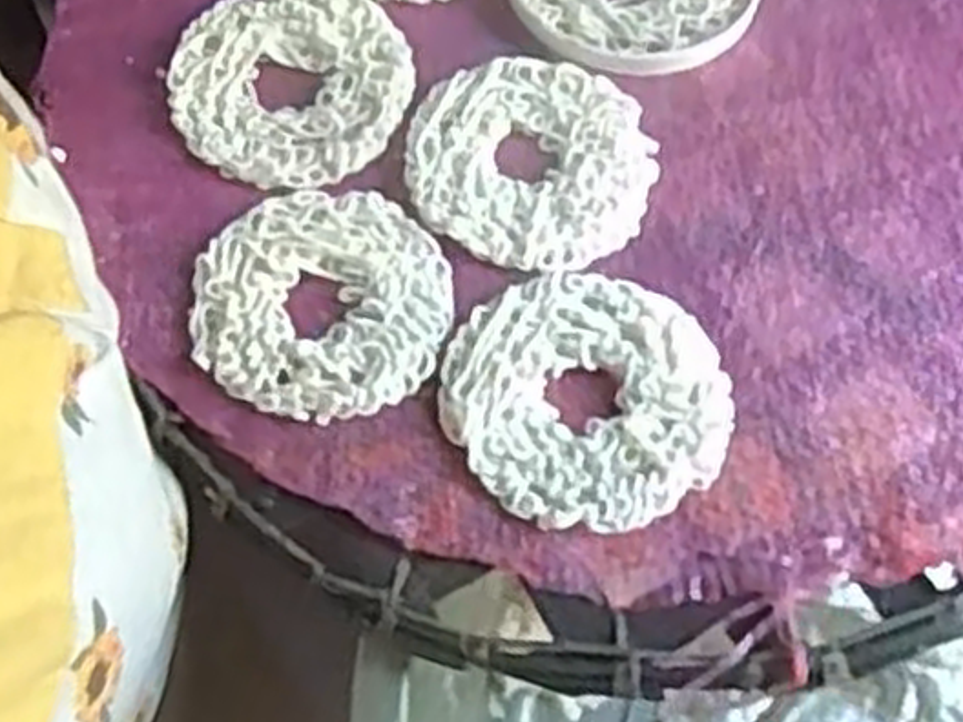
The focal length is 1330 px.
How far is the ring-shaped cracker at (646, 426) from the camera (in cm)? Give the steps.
Edge pixels: (437, 406), (735, 406)
Real size: about 8.8 cm
Size in the image = 735 - 437 = 298 px
Distance from the camera = focal length * real size / size in the image = 1330 * 8.8 / 298 = 39.3 cm
